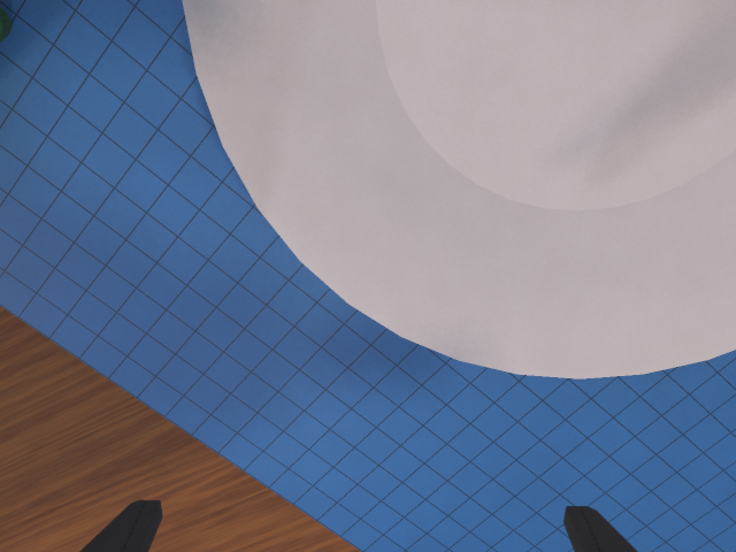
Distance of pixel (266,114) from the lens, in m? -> 0.14 m.
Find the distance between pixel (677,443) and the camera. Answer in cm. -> 19 cm.
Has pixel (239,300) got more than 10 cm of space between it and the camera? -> Yes.
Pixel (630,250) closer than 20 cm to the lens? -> Yes.
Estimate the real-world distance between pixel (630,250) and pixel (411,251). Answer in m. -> 0.06 m.
